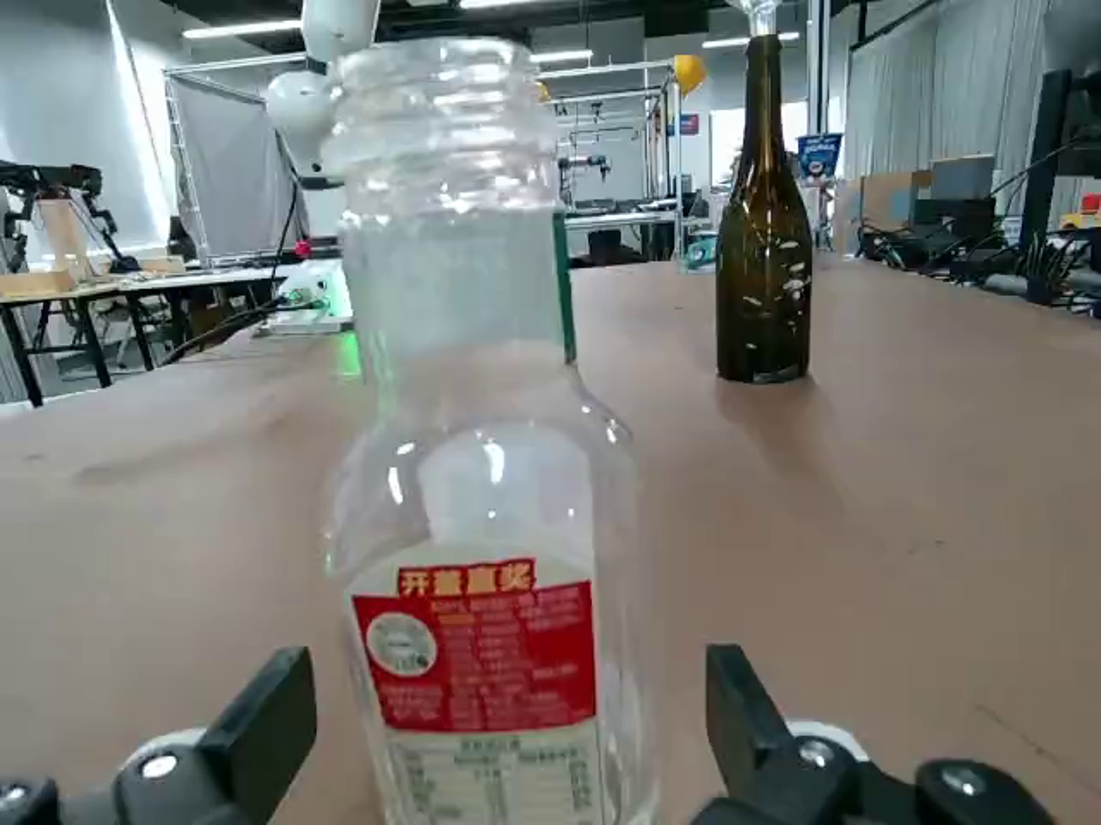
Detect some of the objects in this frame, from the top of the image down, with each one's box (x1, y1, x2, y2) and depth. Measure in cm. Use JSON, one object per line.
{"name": "dark brown glass bottle", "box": [716, 34, 812, 383], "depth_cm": 58.6}
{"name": "clear glass bottle", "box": [325, 40, 657, 825], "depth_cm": 10.8}

